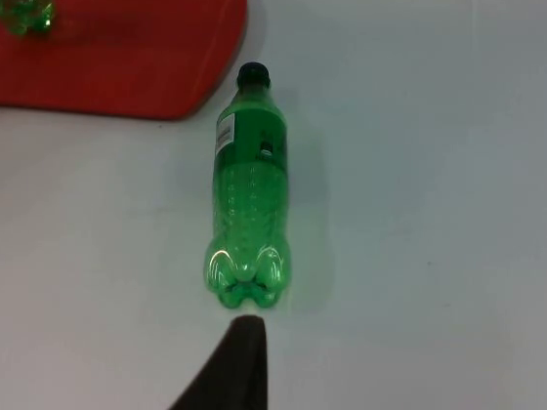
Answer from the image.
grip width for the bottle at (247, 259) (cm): 6
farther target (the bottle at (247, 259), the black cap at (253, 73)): black cap
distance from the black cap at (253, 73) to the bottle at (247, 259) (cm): 21
